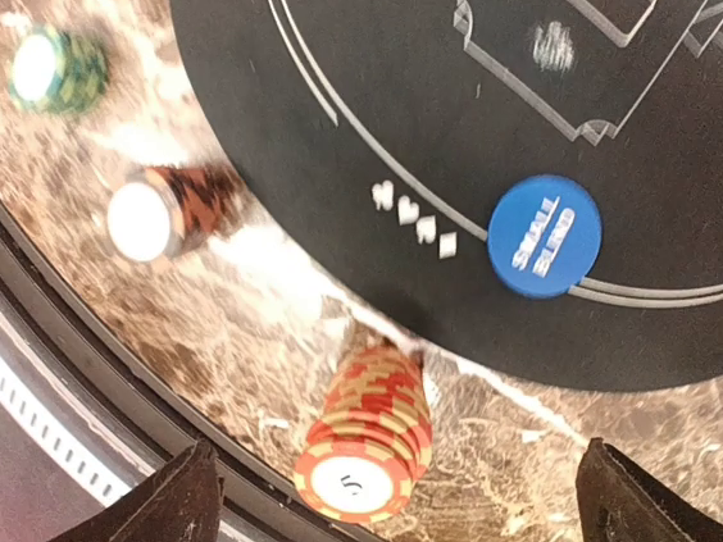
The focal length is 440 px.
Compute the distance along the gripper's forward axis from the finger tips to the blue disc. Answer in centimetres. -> Approx. 9.6 cm
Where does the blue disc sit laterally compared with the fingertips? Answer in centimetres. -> 5.8 cm right
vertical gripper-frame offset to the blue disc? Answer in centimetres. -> 2.5 cm up
